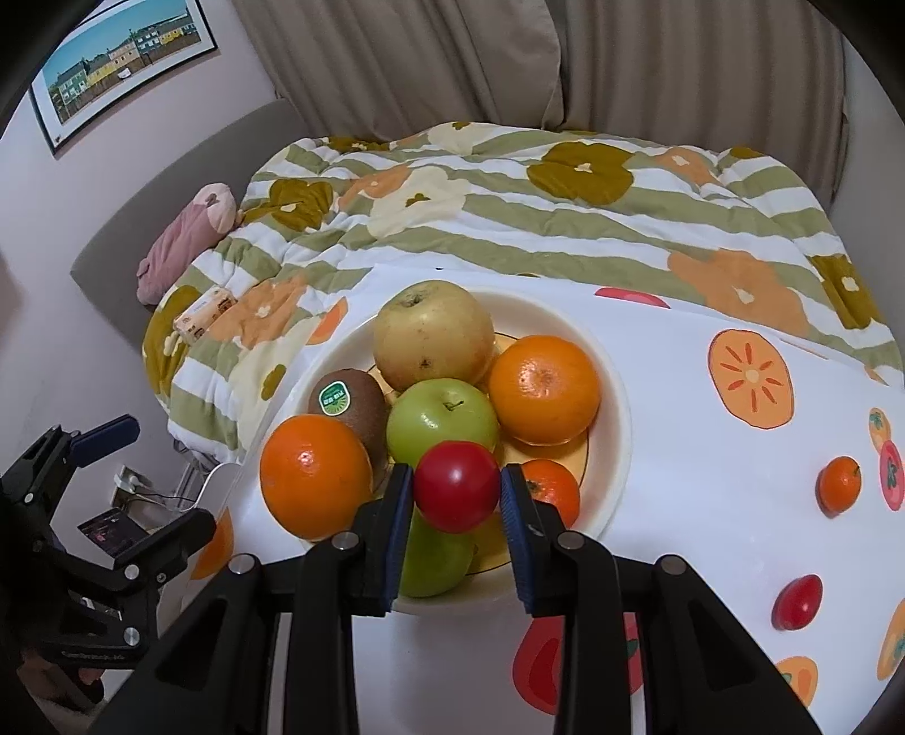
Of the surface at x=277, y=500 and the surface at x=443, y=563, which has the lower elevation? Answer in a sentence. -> Of the surface at x=277, y=500 and the surface at x=443, y=563, the surface at x=443, y=563 is lower.
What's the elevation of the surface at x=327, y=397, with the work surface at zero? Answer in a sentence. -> The surface at x=327, y=397 is 2 inches above the work surface.
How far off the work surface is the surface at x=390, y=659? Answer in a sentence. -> The surface at x=390, y=659 is 0 inches above the work surface.
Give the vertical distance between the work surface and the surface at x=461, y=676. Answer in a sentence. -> Relative to the work surface, the height of the surface at x=461, y=676 is 0 inches.
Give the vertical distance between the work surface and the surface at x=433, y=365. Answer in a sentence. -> The surface at x=433, y=365 is 2 inches above the work surface.
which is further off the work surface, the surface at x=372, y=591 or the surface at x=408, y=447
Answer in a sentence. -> Of the surface at x=372, y=591 and the surface at x=408, y=447, the surface at x=372, y=591 is higher.
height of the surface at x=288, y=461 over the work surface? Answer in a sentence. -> The surface at x=288, y=461 is 3 inches above the work surface.
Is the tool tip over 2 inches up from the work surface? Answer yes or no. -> yes
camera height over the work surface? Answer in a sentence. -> The camera is 7 inches above the work surface.
